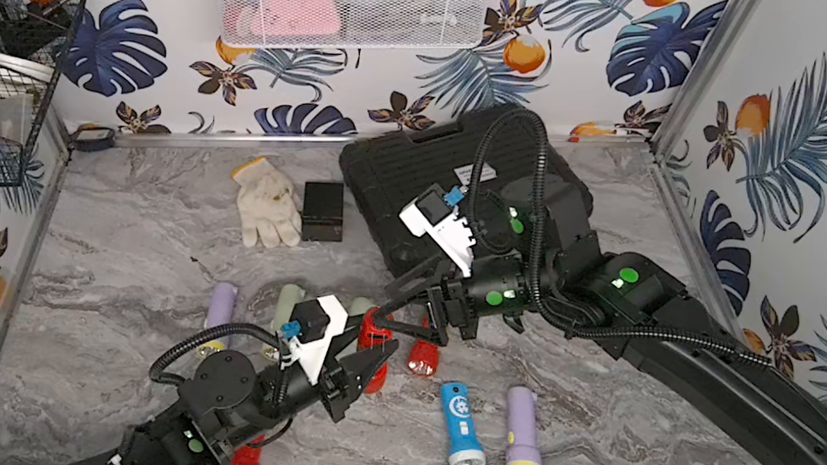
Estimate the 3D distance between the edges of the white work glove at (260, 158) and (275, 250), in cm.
19.5
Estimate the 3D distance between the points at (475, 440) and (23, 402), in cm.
64.5
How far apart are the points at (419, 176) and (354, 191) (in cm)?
11.7
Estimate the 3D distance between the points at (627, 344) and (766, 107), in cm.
68.3
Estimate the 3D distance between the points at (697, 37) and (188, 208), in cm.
94.1
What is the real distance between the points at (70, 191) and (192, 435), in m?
0.686
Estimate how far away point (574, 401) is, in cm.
91.3
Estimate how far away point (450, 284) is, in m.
0.602
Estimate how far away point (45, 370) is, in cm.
94.3
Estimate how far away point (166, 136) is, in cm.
130.0
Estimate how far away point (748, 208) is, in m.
1.015
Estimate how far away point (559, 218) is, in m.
0.553
